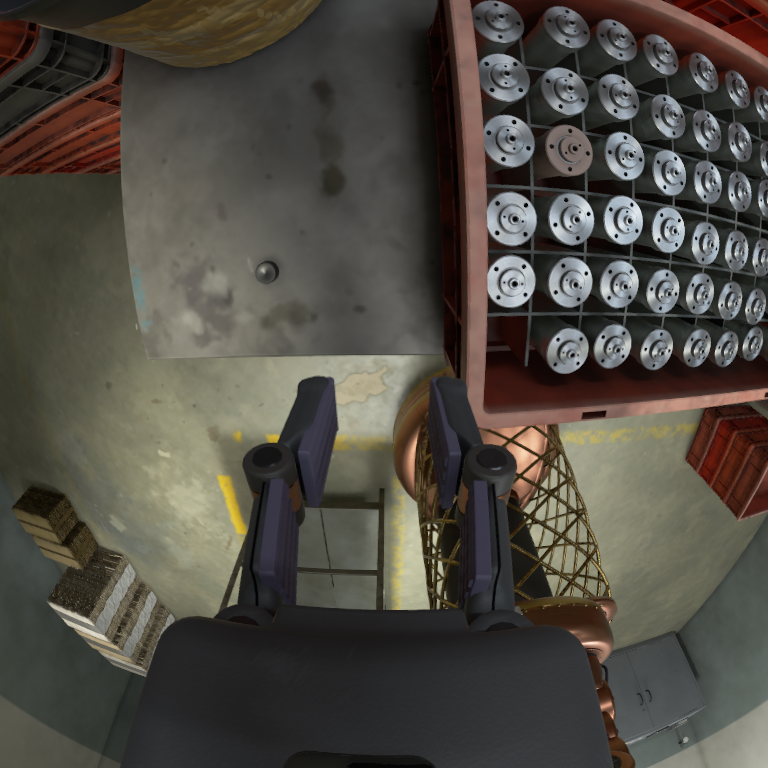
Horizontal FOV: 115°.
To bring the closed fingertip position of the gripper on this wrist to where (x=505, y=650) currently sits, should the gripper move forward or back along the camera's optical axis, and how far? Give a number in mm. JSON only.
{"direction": "back", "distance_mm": 91}

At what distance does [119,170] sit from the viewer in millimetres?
653

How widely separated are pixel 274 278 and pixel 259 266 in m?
0.02

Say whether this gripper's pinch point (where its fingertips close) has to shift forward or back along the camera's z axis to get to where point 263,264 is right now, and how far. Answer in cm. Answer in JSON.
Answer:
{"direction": "forward", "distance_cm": 16.2}

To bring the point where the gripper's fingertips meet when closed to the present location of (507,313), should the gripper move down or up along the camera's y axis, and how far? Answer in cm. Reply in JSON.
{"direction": "up", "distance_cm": 6.3}

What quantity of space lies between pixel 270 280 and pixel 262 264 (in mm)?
15

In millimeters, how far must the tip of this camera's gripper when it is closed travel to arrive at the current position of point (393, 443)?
1150

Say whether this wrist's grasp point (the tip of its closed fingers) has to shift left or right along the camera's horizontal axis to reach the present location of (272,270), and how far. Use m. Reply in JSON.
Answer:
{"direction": "left", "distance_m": 0.092}

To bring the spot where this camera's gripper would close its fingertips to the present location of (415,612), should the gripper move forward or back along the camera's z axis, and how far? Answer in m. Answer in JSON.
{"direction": "back", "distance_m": 0.080}

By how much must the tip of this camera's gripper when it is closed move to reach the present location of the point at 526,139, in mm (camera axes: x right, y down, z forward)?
(84, -157, 44)

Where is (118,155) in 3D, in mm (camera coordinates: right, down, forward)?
(-534, -460, 539)

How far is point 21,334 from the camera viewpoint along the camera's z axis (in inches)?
46.03

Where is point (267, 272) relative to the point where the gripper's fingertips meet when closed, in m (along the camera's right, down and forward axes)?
(-0.097, -0.108, 0.165)

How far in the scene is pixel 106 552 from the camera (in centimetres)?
174.9

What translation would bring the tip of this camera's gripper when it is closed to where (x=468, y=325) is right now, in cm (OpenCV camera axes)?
(4.8, -4.7, 7.0)

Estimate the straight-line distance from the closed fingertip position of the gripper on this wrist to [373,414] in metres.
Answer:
1.18

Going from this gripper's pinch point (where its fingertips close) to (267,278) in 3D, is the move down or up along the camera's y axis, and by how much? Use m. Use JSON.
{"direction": "up", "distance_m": 0.104}

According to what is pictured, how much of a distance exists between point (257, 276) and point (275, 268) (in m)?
0.02

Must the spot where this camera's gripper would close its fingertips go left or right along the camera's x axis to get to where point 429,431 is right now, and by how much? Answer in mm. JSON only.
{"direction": "right", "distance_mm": 18}

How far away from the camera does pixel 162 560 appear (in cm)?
174.1
